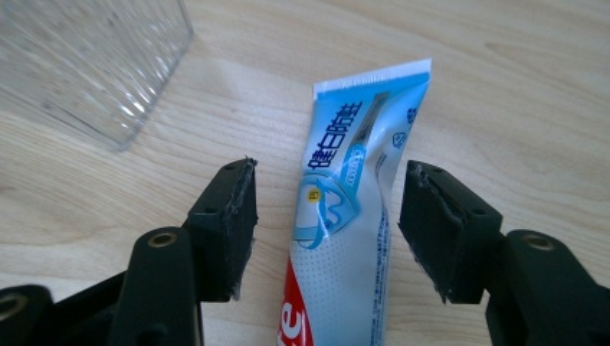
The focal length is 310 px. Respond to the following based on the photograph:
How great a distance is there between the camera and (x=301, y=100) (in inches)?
6.38

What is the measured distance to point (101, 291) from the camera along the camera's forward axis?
0.214 feet

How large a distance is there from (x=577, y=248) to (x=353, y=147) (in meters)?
0.124

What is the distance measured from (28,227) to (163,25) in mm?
111

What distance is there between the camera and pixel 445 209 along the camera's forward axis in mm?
78

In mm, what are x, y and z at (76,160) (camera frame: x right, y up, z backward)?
(-110, 6, -150)

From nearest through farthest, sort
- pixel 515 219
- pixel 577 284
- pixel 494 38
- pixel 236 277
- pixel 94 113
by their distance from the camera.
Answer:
pixel 577 284
pixel 236 277
pixel 94 113
pixel 515 219
pixel 494 38

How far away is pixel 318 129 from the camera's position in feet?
0.453

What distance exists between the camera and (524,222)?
0.495ft

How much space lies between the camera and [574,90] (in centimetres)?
17.0

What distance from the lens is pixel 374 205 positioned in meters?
0.120

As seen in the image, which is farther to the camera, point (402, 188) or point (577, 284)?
point (402, 188)

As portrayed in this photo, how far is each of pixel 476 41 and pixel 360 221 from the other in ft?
0.436

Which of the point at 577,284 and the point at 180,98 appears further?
the point at 180,98

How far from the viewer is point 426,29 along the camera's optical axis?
176 millimetres

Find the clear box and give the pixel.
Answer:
[79, 58]

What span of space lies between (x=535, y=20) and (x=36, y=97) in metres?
0.241

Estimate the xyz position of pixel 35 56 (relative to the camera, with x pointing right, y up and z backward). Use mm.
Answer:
(-77, 33, -88)
